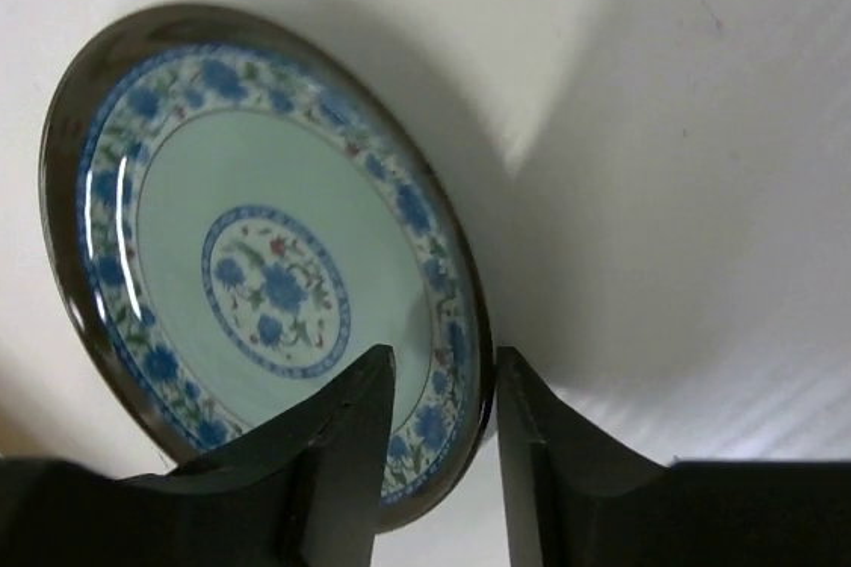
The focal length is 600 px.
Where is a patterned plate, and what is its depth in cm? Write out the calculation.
Position in the image: (250, 230)
Opposite edges: (84, 48), (445, 492)
Span in pixels = sqrt((445 - 84)**2 + (492 - 48)**2) = 572 px
Actual span ~ 14.2 cm
Depth = focal length * actual span / span in pixels = 600 * 14.2 / 572 = 14.9 cm
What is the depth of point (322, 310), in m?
0.162
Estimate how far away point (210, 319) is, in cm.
18.2
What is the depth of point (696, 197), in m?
0.116
